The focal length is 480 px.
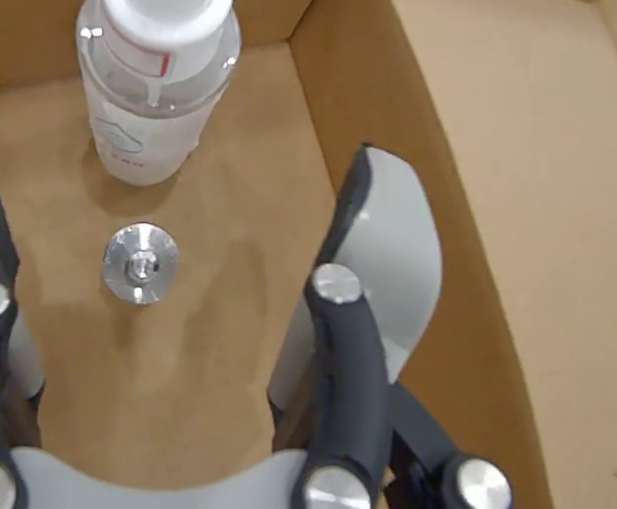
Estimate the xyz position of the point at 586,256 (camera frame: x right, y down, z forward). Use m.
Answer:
(0.104, 0.000, 0.209)

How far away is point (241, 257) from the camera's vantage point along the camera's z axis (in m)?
0.20

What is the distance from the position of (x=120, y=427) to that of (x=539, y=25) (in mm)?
253

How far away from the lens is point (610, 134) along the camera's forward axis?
0.845ft

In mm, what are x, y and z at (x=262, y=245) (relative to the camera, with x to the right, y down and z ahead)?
(-21, -3, 207)

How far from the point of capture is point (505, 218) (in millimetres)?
176

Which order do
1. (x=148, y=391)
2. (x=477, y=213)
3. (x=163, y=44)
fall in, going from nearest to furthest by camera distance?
(x=163, y=44) → (x=477, y=213) → (x=148, y=391)

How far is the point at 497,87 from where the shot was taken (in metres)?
0.19

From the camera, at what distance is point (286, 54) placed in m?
0.22

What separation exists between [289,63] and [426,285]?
6.11 inches

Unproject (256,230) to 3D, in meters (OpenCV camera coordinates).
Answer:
(-0.023, -0.010, 0.206)

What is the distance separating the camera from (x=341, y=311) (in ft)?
0.29

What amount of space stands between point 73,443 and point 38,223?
0.281 ft

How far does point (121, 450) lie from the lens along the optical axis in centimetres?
18.1

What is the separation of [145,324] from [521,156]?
15.7cm

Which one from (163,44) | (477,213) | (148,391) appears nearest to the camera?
(163,44)

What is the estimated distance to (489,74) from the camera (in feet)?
0.62

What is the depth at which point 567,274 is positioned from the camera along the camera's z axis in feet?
0.64

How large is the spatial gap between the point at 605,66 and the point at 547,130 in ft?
0.34

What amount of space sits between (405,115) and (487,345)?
0.261 feet

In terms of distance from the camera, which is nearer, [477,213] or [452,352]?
[477,213]

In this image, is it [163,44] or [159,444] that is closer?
[163,44]

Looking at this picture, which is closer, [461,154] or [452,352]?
[461,154]
